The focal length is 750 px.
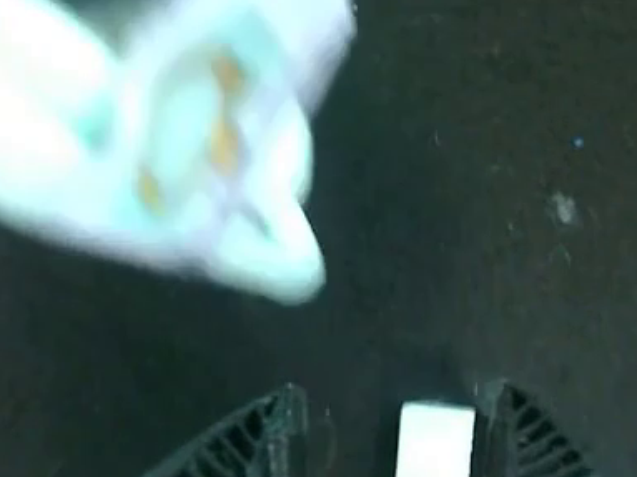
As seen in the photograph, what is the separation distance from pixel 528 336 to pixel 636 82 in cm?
6.4

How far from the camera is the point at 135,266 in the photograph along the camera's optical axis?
0.567 ft

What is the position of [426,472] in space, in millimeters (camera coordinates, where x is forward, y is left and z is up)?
(147, -22, -47)

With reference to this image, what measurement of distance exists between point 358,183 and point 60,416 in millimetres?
84

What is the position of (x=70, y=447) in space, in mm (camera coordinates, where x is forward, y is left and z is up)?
(166, 54, -46)

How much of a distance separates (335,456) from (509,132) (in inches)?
3.30

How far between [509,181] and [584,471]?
3.32 inches

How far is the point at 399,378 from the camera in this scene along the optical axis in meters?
0.165

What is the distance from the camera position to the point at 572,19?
0.177 meters

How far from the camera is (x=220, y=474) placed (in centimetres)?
10.4

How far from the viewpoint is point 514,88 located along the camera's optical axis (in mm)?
175

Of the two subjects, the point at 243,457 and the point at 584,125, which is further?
the point at 584,125

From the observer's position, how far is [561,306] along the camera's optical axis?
0.543 ft

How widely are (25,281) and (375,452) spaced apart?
8.7cm

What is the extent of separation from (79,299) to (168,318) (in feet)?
0.068

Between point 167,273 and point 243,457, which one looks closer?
point 243,457

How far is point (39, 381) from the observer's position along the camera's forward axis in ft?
0.555

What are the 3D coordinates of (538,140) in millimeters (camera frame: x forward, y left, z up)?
(173, -51, 23)

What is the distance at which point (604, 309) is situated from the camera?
165 mm

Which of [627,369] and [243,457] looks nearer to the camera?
[243,457]

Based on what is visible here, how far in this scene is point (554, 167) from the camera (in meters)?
0.171
